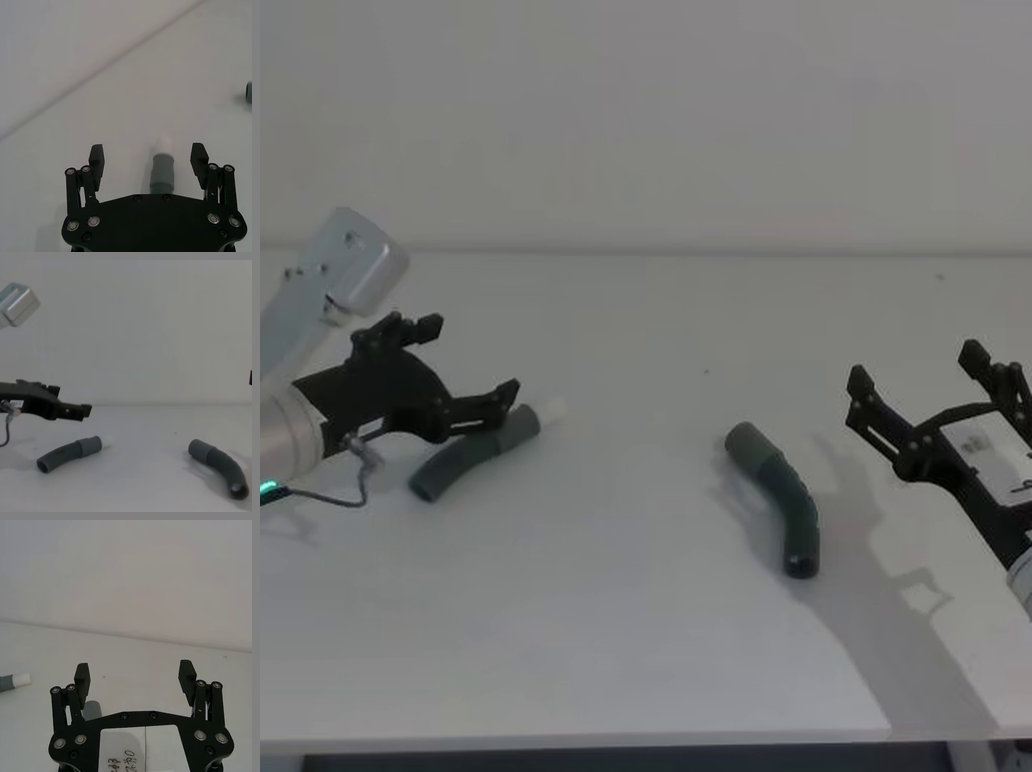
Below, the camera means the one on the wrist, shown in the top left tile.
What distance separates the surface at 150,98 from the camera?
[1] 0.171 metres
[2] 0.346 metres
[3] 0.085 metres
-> [2]
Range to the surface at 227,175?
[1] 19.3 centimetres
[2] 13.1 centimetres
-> [2]
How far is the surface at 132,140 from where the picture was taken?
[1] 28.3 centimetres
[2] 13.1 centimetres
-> [1]
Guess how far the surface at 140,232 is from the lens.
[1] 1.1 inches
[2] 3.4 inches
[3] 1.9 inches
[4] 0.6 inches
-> [2]
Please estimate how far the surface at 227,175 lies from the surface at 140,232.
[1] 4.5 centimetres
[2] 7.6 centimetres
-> [2]
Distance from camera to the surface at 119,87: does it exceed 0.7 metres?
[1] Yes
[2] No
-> [2]
